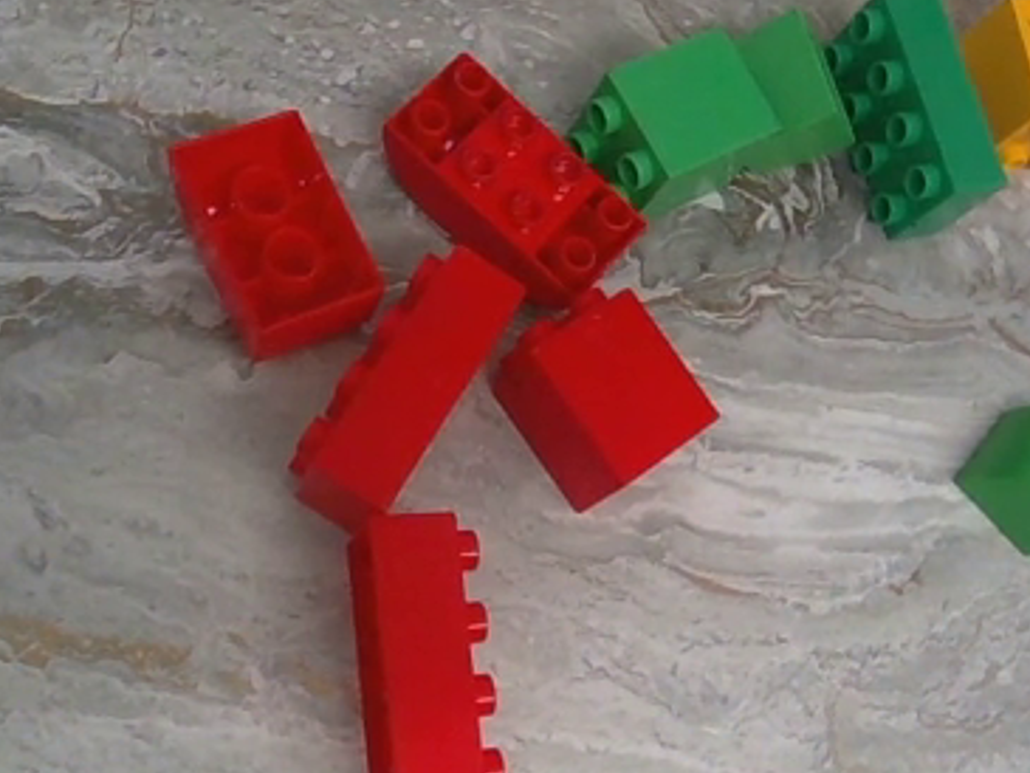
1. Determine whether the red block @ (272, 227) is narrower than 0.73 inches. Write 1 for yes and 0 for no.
0
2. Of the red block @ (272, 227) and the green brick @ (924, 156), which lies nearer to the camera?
the red block
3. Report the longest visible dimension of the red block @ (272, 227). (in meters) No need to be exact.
approximately 0.05 meters
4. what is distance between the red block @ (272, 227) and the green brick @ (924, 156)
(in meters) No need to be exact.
approximately 0.18 meters
